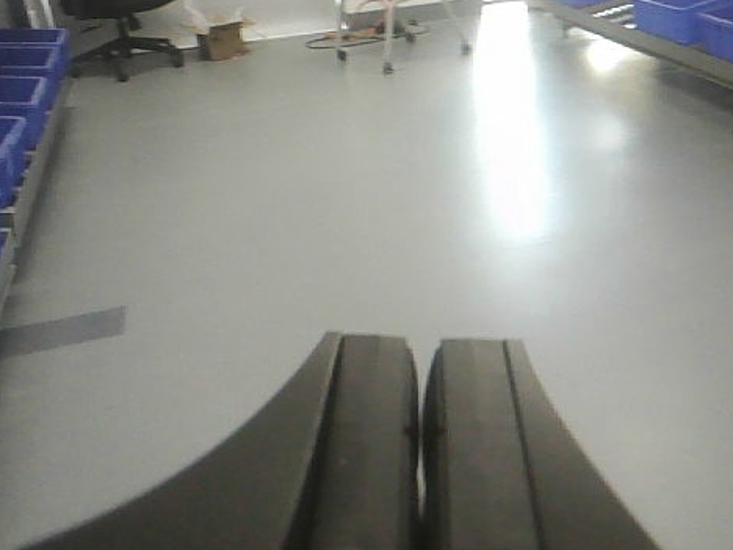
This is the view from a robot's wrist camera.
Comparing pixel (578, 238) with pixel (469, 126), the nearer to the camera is pixel (578, 238).
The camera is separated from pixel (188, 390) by 1.69 m.
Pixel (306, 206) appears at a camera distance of 2.47 m.
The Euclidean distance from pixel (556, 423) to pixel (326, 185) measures 2.53 m.
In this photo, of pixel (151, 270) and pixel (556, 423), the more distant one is pixel (151, 270).
